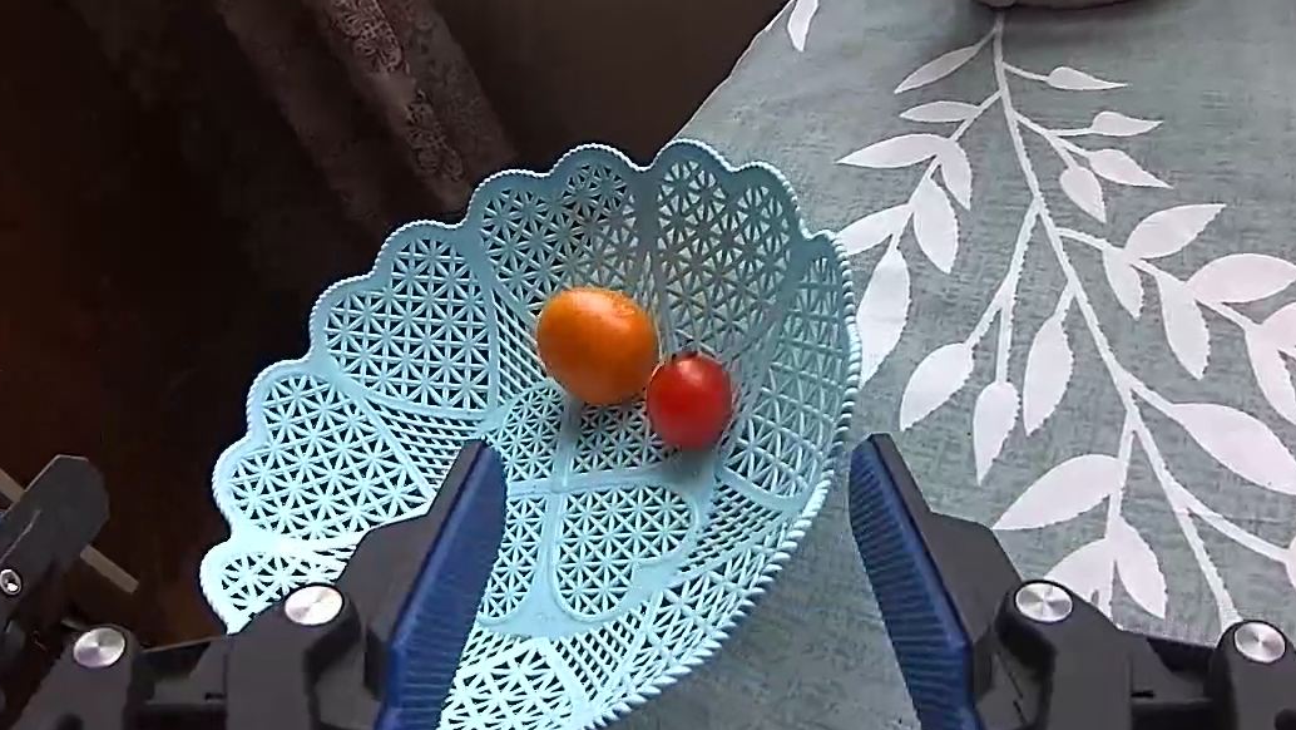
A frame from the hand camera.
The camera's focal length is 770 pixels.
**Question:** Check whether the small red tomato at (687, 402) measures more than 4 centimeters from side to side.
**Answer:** No

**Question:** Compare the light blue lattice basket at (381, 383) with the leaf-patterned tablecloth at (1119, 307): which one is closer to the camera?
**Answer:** The leaf-patterned tablecloth

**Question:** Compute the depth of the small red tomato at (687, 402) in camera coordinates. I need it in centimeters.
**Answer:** Around 21.7 centimeters

